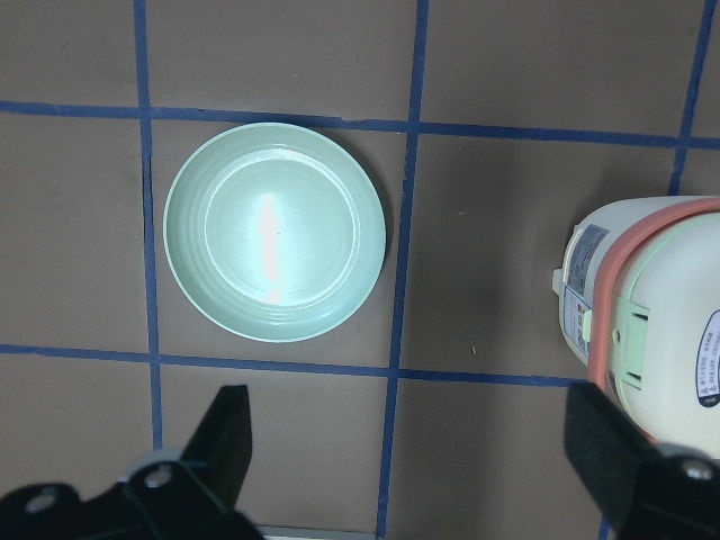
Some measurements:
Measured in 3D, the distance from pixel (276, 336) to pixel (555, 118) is 33 centimeters.
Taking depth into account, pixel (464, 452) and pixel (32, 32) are 57 centimeters apart.
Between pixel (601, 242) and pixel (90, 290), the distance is 46 centimeters.
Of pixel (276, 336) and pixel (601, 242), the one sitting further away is pixel (276, 336).
